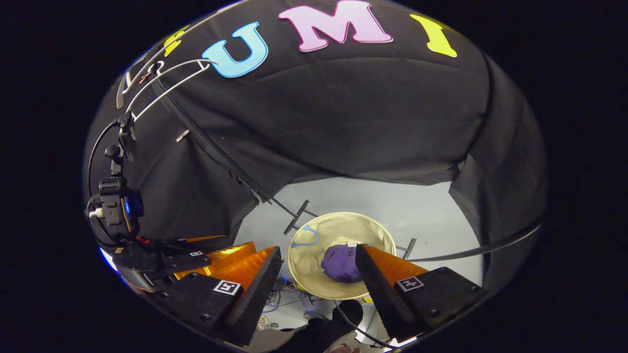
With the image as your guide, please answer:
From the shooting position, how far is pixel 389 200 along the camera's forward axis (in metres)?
0.691

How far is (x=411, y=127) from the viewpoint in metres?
0.585

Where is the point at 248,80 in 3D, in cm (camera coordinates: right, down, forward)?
(-29.8, -51.6, 53.0)

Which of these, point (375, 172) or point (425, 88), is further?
point (375, 172)

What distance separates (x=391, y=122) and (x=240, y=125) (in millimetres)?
803

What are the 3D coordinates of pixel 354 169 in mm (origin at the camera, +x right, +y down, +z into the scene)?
(229, -67, 870)

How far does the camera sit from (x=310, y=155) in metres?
0.869

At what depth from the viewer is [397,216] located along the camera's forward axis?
620mm

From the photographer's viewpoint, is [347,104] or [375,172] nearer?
[347,104]

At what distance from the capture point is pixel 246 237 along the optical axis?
114.6 cm

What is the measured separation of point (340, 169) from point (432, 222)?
594 mm

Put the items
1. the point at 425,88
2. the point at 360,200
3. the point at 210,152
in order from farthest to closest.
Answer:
the point at 210,152, the point at 360,200, the point at 425,88

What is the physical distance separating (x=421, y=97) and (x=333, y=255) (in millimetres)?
822

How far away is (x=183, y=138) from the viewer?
722mm

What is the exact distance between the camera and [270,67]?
1.545ft

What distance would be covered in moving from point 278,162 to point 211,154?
1.615 ft

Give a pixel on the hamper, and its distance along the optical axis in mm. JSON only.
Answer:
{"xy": [314, 255], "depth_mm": 562}

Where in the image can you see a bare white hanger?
[165, 84]

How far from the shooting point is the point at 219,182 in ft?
3.438
